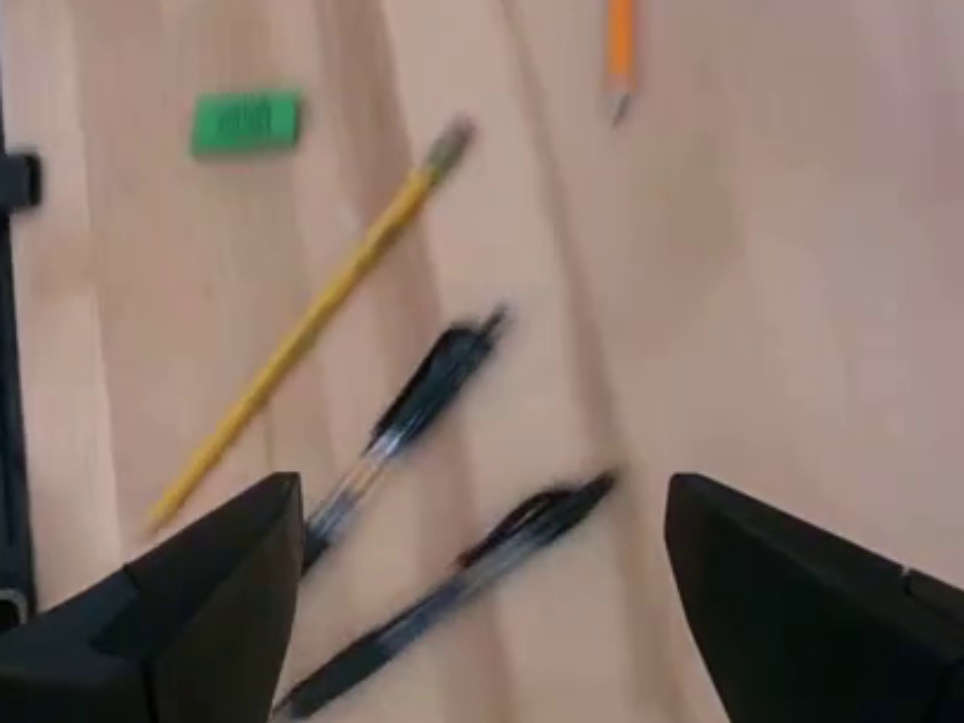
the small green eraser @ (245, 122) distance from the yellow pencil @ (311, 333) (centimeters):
9
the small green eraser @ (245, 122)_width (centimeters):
2
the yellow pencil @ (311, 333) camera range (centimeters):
27
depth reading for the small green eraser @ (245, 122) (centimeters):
29
